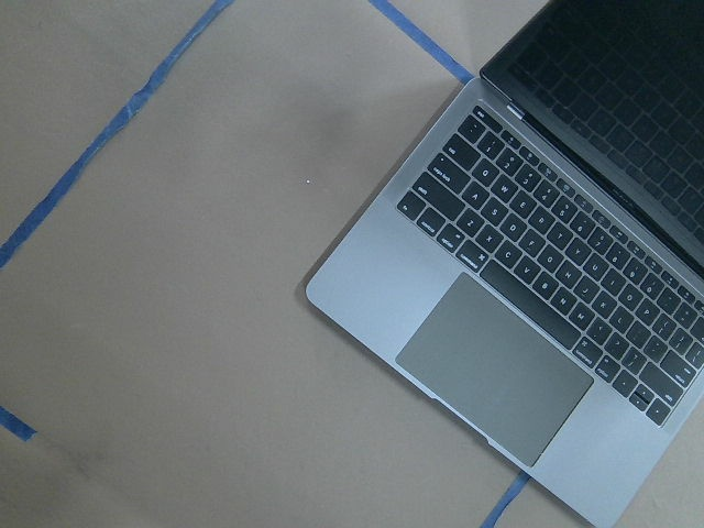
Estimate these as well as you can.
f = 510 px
Can you estimate how far the spot at [105, 354] is from the spot at [249, 415]? Give it in metres. Just the number.
=> 0.108
How far apart are the spot at [77, 235] and the spot at [208, 352] in real space, point to point? Give it in metres. Just the number.
=> 0.120
The spot at [77, 235]: more than 0.7m from the lens or not? Answer yes or no.
=> No
How far back from the lens is the spot at [249, 415]? Give it in metres. Just the number.
=> 0.368
Depth reading at the spot at [227, 404]? Give it in metres. Just the number.
=> 0.365
